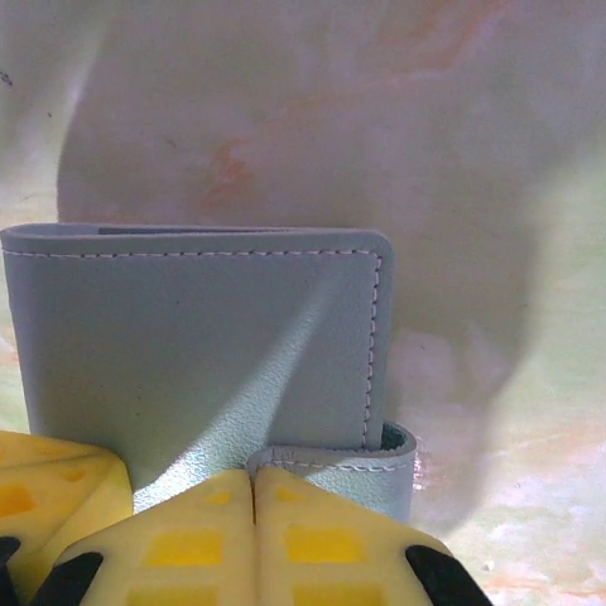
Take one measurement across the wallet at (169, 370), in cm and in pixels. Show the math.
Actual size ≈ 7.3 cm
Opposite edges: (20, 367), (384, 375)
Size in the image = sqrt((384 - 20)^2 + (375 - 367)^2) = 364 px
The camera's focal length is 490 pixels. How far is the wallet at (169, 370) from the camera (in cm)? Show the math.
Depth = focal length * actual size / size in the image = 490 * 7.3 / 364 = 9.8 cm
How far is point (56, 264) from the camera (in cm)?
9.0
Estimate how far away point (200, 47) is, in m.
0.09
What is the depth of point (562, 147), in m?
0.09
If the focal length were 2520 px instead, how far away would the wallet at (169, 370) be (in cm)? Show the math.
Depth = focal length * actual size / size in the image = 2520 * 7.3 / 364 = 50.5 cm
